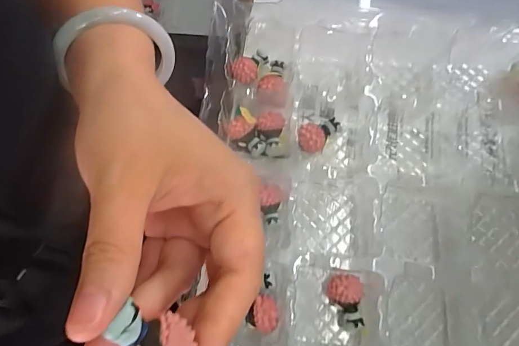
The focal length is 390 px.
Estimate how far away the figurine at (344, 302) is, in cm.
22.6
